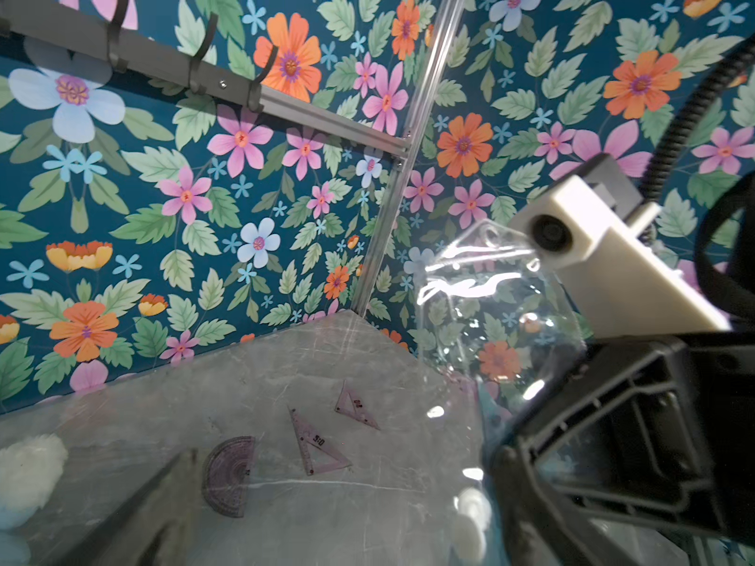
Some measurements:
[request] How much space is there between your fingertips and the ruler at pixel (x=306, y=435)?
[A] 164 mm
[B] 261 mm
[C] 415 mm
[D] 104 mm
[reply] C
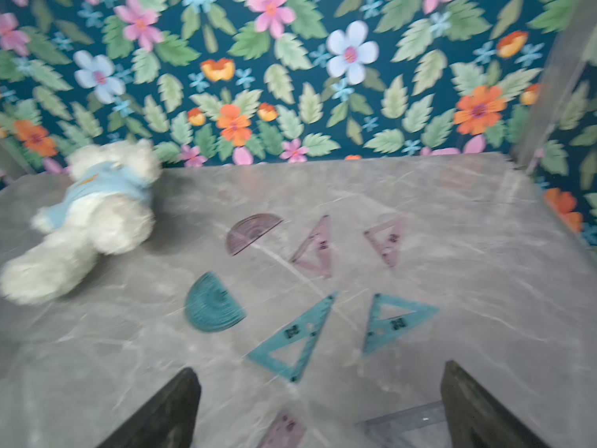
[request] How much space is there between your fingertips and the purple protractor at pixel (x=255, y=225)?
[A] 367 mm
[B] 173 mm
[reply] A
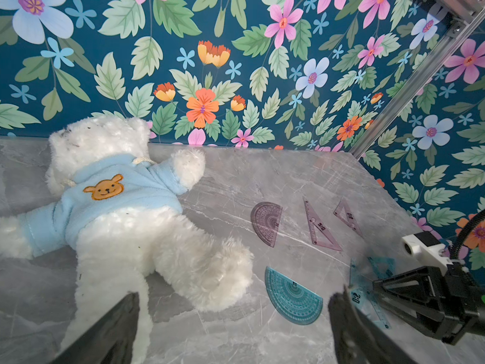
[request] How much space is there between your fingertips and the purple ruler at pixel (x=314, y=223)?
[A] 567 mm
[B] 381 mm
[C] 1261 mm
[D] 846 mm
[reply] B
